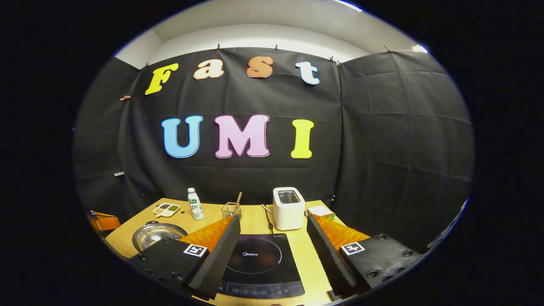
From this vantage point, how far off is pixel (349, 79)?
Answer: 90.3 cm
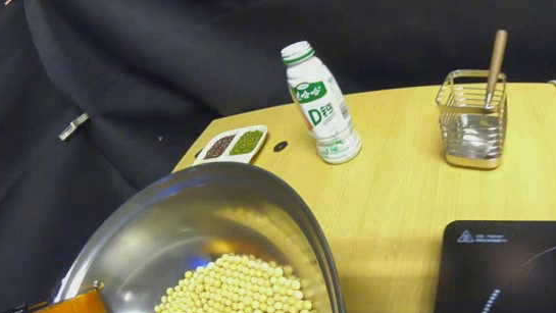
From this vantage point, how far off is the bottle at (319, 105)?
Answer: 43.0 cm
